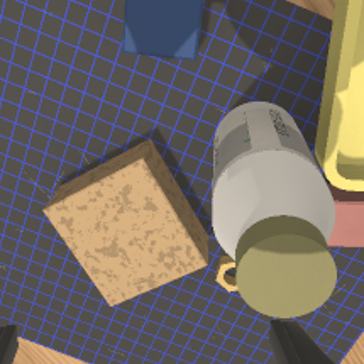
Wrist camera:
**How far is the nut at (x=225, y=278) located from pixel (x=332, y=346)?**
~87 mm

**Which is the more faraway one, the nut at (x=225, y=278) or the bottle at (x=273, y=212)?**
the nut

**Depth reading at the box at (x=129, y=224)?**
~266 mm

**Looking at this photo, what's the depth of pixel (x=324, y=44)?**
~260 mm

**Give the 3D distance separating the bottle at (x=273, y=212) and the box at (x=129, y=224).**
~114 mm

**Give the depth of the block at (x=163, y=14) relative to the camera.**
~226 mm

